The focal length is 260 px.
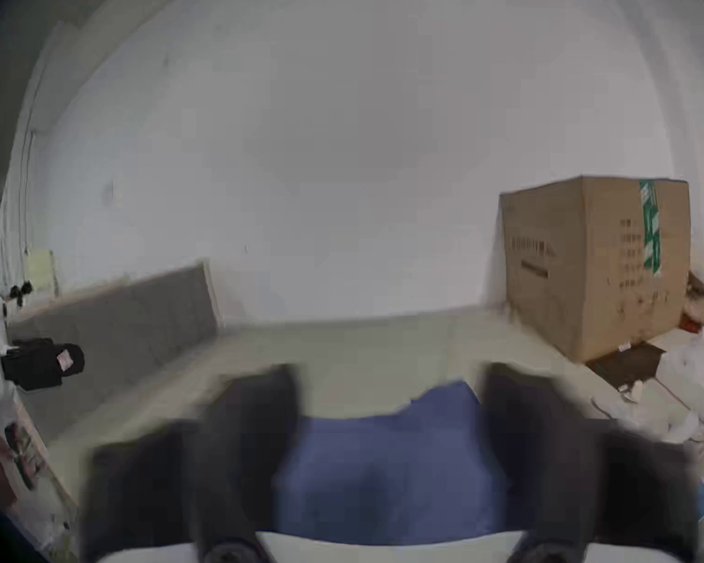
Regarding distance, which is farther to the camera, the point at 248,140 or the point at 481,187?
the point at 248,140

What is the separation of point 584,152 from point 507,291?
33.12 inches

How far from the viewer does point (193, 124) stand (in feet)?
3.89

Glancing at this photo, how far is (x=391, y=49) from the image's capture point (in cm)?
90.1

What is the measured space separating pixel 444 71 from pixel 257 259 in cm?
129.1

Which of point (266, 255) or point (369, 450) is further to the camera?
point (266, 255)

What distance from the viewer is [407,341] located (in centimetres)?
90.5

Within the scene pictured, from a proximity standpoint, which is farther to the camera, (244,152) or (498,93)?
(244,152)

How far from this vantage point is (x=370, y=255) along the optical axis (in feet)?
3.82

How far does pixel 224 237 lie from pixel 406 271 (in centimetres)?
95.5

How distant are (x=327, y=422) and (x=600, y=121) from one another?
69.62 inches

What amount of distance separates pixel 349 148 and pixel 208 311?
109.6cm

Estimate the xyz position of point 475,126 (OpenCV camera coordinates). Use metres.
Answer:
(0.535, -0.689, 0.931)

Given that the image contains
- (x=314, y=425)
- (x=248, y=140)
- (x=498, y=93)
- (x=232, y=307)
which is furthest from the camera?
(x=232, y=307)

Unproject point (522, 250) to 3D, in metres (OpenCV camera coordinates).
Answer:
(0.643, -0.107, 0.844)

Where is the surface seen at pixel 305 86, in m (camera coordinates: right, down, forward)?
(-0.260, -0.933, 1.029)

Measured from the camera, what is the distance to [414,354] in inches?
31.41

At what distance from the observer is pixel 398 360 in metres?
0.79

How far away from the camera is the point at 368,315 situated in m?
1.23

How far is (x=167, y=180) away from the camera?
1297 millimetres

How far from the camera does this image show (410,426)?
0.49 m

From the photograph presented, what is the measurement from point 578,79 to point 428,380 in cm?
160.8

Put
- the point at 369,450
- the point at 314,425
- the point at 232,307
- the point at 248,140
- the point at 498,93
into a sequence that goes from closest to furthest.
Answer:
the point at 369,450 → the point at 314,425 → the point at 498,93 → the point at 248,140 → the point at 232,307
